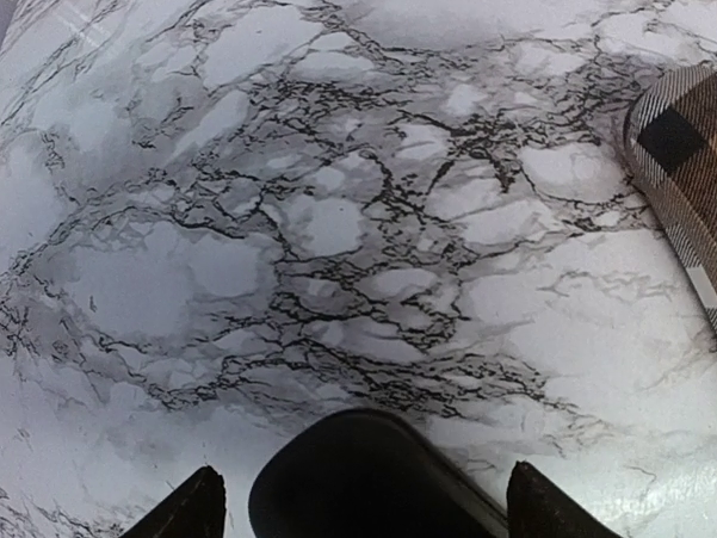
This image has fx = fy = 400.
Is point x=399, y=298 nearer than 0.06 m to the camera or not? No
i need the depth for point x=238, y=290 Its depth is about 0.147 m.
